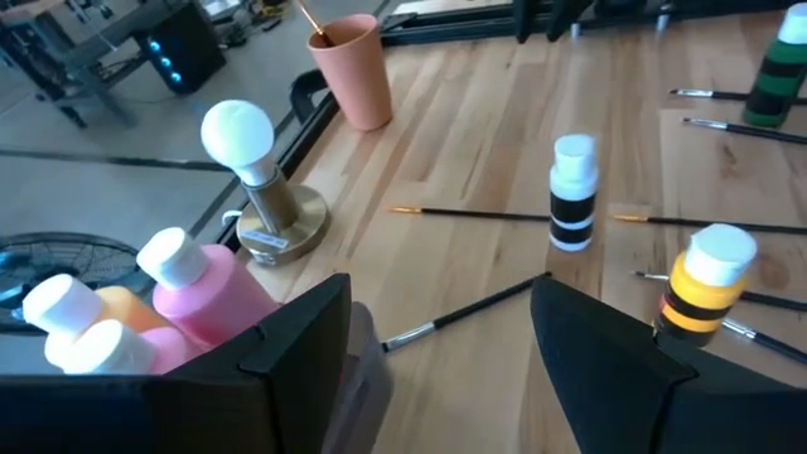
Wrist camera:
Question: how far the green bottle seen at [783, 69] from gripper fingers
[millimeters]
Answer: About 411 mm.

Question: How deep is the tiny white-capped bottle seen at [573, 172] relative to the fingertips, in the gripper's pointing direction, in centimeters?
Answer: About 18.2 cm.

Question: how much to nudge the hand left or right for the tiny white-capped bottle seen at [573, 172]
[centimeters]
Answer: 10.5 cm right.

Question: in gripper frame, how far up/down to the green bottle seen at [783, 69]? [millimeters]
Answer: 66 mm up.

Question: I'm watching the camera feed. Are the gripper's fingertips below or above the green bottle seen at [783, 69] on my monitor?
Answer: Below.

